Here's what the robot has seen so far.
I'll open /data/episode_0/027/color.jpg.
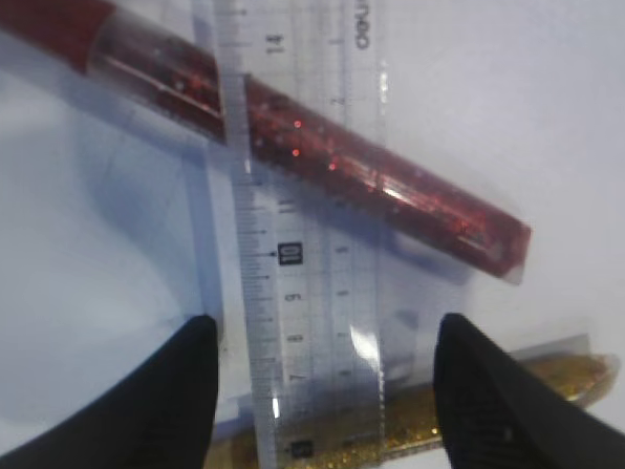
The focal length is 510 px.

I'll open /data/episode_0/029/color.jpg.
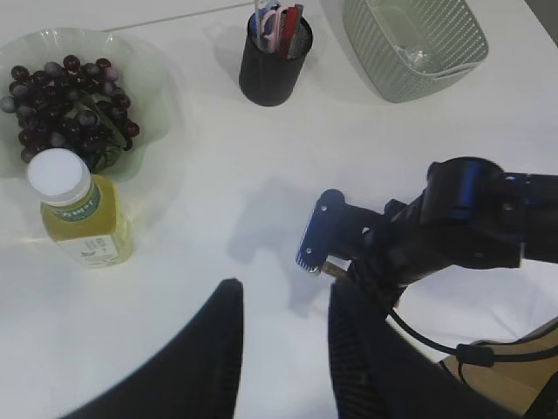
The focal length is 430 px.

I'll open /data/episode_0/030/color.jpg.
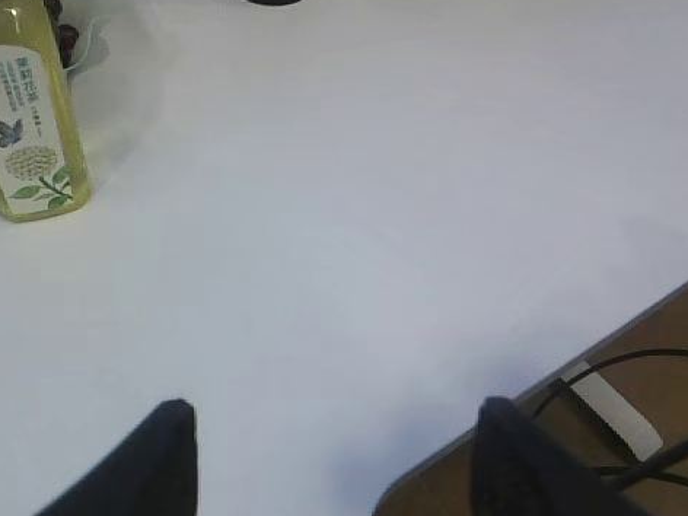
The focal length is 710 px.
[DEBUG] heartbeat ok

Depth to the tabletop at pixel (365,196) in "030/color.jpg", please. ~494 mm.
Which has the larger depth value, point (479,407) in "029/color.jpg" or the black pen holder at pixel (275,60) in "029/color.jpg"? The black pen holder at pixel (275,60) in "029/color.jpg".
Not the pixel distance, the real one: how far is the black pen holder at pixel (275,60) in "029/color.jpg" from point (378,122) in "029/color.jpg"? ~201 mm.
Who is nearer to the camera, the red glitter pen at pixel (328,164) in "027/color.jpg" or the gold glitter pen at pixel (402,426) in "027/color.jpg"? The red glitter pen.
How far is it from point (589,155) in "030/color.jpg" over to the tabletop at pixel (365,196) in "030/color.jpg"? ~176 mm.
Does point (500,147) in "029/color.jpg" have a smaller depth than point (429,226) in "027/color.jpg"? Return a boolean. False
